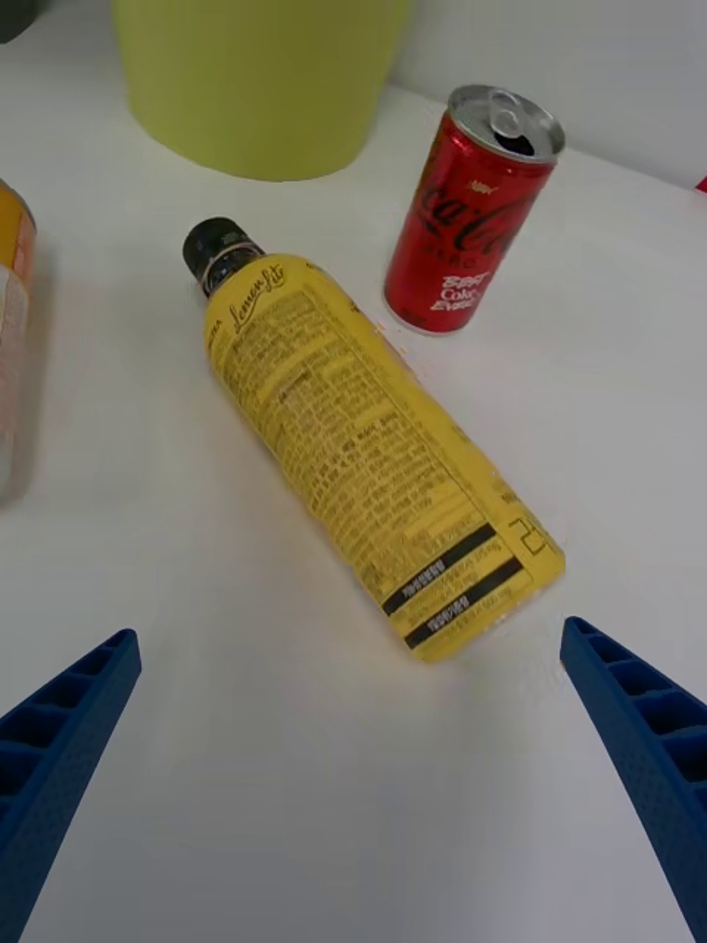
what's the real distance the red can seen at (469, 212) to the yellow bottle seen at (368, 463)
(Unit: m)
That's roughly 0.130 m.
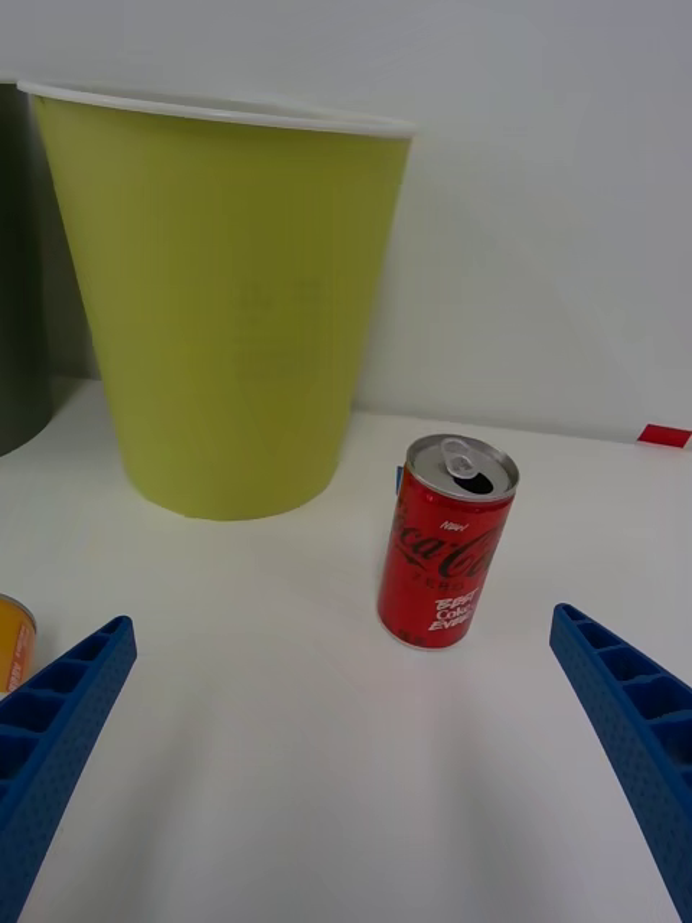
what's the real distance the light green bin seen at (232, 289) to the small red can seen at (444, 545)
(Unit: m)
That's roughly 0.158 m.
